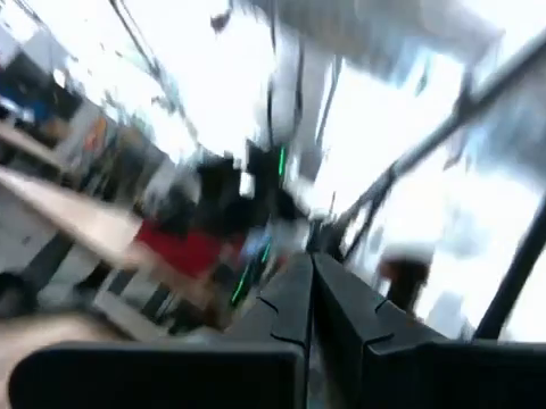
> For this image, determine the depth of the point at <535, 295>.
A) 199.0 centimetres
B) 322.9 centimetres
B
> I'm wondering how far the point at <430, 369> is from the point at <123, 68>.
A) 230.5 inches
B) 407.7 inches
A
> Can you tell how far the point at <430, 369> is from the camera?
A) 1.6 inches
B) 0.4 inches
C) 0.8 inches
A
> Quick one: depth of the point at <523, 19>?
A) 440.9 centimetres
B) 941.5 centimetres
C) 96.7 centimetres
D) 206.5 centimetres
D
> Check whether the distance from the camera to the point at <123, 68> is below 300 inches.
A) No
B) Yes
B
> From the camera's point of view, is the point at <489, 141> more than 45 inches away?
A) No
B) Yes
B
